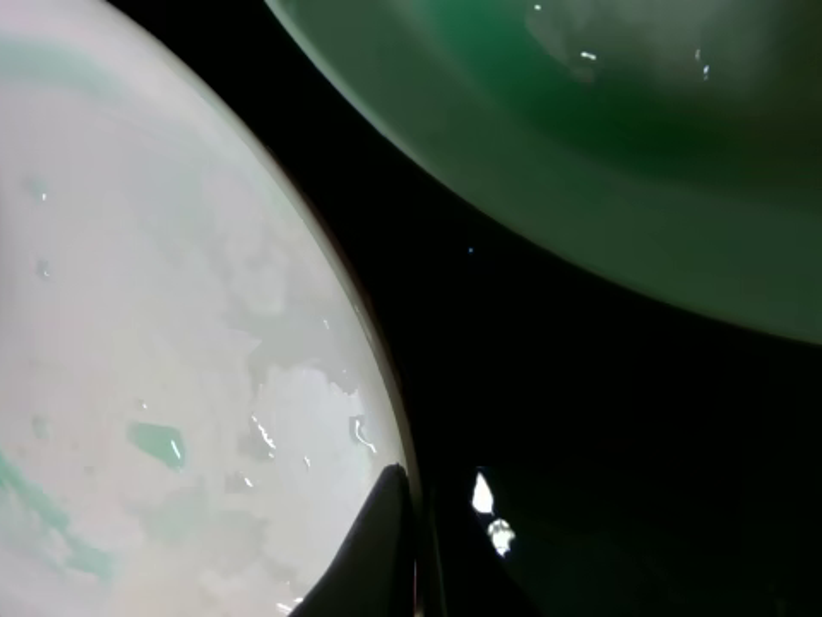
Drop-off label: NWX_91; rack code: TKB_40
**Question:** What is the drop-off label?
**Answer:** NWX_91

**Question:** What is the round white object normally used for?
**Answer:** It is normally used for serving or holding food.

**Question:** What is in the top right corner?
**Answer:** It is a green, round-edged dish, such as a plate or bowl.

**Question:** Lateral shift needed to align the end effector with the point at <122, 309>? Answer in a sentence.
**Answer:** It's 6.3 centimeters to the left.

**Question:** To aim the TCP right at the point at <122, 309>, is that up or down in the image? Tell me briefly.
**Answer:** Up, in its own frame.

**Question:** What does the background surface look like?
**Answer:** Very dark, almost black

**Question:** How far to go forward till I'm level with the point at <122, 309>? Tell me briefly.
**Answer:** Around 3.8 centimeters forward.

